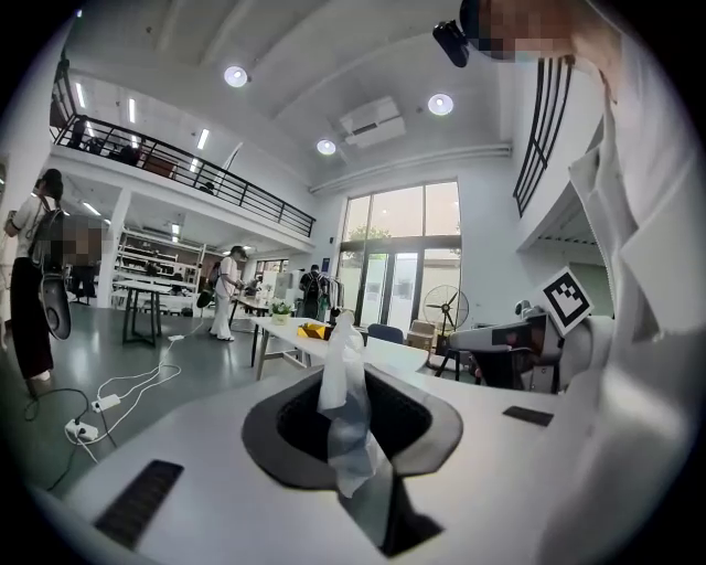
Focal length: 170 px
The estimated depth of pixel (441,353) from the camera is 112.8in.
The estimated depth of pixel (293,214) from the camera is 199.7in.
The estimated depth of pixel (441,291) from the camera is 122.1in.
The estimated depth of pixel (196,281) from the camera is 117.1in.
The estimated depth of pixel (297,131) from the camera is 157.0in.
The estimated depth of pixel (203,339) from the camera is 81.3in.
